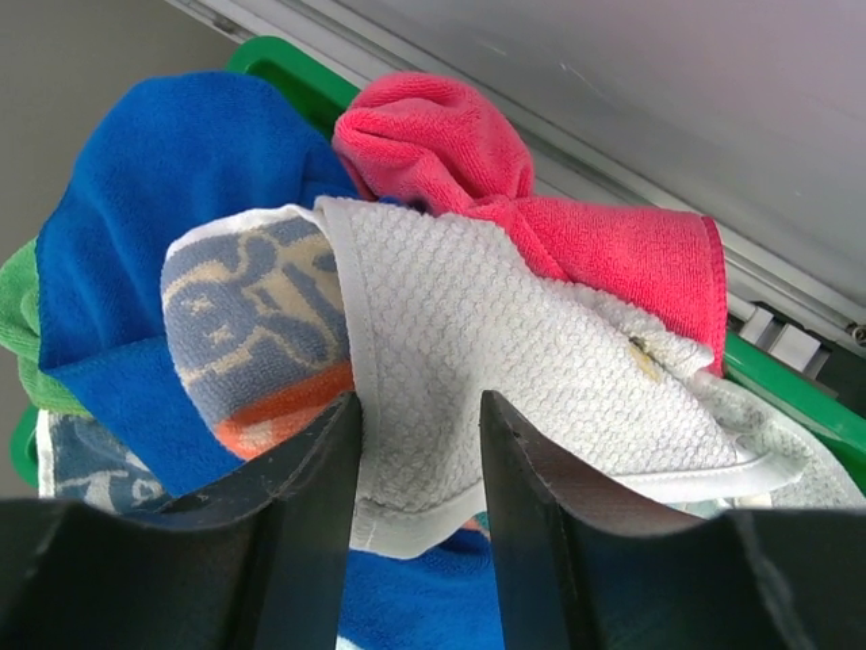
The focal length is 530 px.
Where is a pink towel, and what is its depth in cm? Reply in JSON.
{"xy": [540, 203], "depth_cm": 20.5}
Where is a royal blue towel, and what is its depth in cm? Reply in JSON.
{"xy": [150, 230], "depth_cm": 20.0}
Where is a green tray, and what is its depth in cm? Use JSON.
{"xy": [797, 396], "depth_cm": 22.2}
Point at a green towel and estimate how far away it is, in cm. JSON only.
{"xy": [16, 325], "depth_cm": 22.4}
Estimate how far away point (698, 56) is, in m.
0.198
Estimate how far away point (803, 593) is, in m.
0.031
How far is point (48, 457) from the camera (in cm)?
24.4
